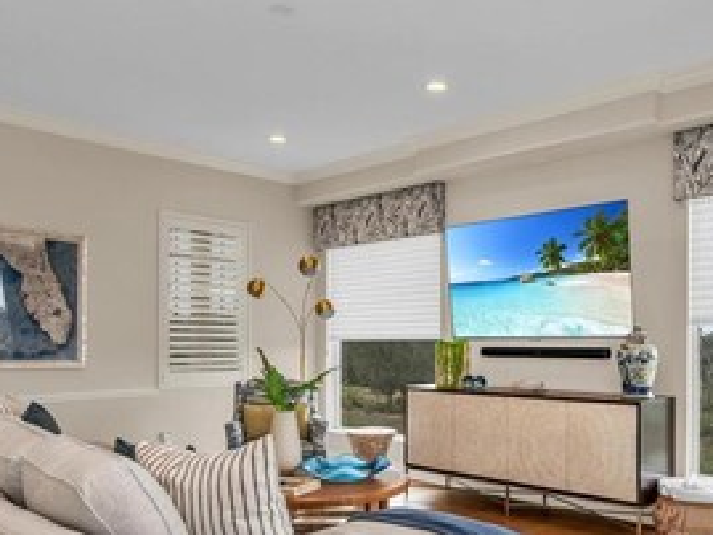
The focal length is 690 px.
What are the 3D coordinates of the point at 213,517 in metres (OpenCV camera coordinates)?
(-0.35, 0.64, 1.72)

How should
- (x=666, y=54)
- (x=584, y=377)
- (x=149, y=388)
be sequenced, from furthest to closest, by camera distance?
(x=149, y=388)
(x=584, y=377)
(x=666, y=54)

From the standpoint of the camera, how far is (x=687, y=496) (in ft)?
11.9

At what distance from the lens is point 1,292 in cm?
506

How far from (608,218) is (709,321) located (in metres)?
0.96

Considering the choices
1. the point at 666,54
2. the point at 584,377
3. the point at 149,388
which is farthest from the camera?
the point at 149,388

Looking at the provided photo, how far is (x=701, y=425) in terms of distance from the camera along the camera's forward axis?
4.04 metres

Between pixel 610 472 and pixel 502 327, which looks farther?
pixel 502 327

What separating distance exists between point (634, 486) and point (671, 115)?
225 centimetres

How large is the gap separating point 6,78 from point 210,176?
74.0 inches

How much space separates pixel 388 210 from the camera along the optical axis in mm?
6111

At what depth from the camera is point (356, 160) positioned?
621 centimetres

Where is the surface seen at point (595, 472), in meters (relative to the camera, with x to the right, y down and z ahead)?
(1.49, 1.27, 3.99)

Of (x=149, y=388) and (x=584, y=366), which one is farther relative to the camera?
(x=149, y=388)

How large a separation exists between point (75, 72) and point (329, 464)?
9.17 feet

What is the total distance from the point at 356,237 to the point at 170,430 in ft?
7.61

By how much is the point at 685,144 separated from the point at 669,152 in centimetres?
15

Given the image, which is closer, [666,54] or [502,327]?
[666,54]

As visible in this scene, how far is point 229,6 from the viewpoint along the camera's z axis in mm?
3505

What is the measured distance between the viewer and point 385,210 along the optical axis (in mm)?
6134

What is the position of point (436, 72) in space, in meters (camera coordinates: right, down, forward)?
(0.50, -1.14, 4.19)

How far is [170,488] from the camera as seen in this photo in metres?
1.83

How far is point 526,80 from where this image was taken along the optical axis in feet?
14.0
